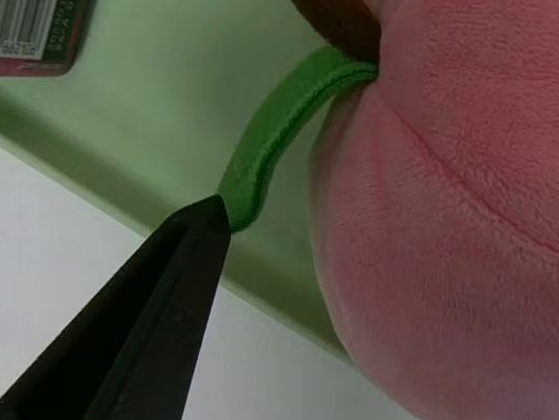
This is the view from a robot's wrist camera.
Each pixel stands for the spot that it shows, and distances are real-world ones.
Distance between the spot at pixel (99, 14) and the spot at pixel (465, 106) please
~11.3 centimeters
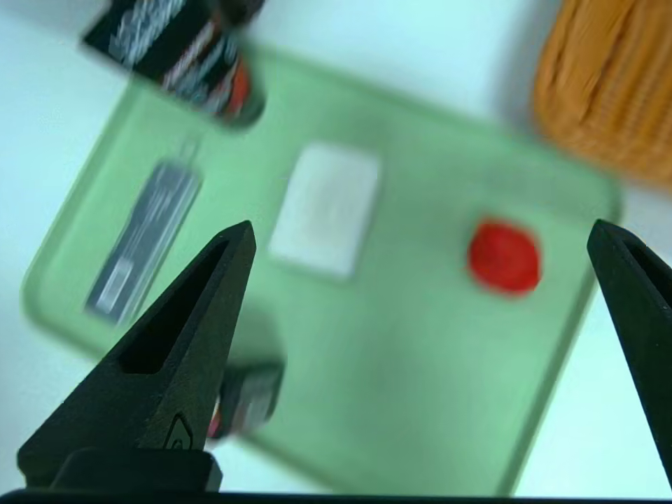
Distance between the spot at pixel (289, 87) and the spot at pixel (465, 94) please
~13.6 centimeters
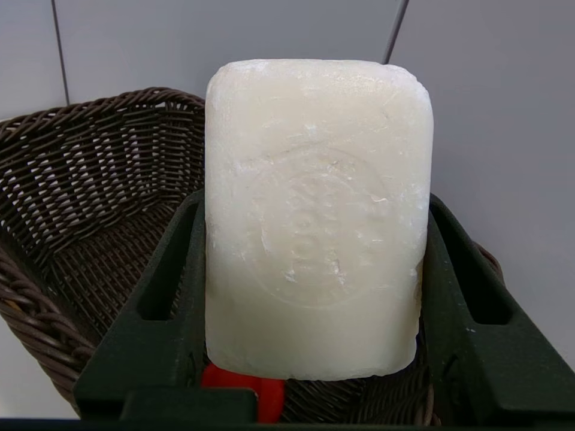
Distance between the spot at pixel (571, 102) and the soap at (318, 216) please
~16.2 centimeters
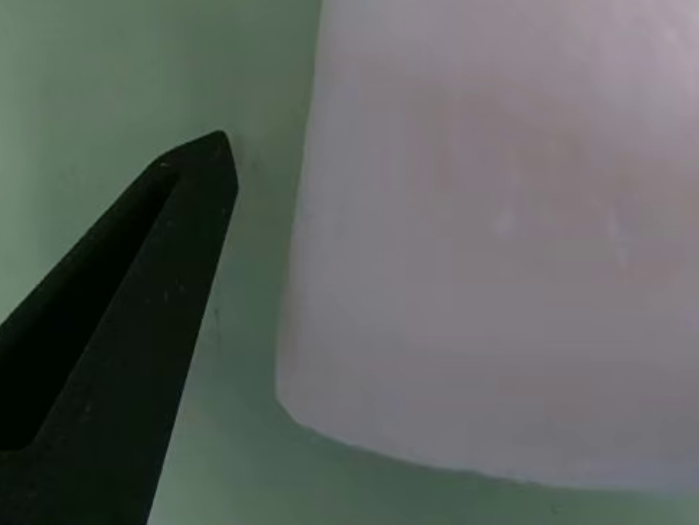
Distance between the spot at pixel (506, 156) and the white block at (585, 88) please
~1.2 centimeters
